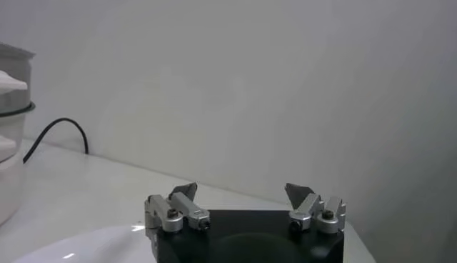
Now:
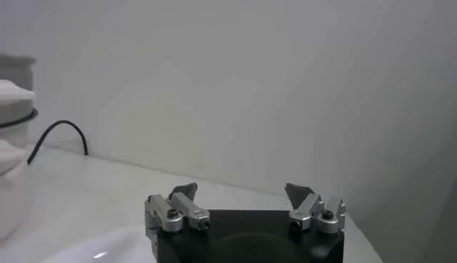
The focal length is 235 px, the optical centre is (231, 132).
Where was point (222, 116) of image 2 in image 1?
[222, 117]
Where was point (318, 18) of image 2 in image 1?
[319, 20]
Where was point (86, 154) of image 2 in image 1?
[87, 152]
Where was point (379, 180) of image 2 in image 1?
[382, 186]
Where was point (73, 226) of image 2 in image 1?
[65, 222]
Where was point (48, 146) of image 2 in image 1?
[48, 144]
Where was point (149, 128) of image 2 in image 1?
[149, 128]
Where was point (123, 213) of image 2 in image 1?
[118, 211]
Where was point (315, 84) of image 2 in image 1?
[316, 86]
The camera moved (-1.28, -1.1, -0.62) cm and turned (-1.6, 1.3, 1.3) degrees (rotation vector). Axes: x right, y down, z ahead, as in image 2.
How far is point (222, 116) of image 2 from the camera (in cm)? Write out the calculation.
In image 1: (222, 117)
Lens distortion: small
Without the rotation = (222, 117) rotated by (1.6, -1.3, -1.3) degrees = (216, 111)
Shift in x = 216 - 222 = -6 px, too small to triangulate
Depth by eye ≈ 50.5 cm
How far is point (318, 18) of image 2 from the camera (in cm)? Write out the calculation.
In image 1: (319, 20)
Lens distortion: small
Without the rotation = (319, 20) rotated by (1.6, -1.3, -1.3) degrees = (312, 11)
Shift in y = 11 - 18 = -7 px, too small to triangulate
Depth by eye ≈ 43.5 cm
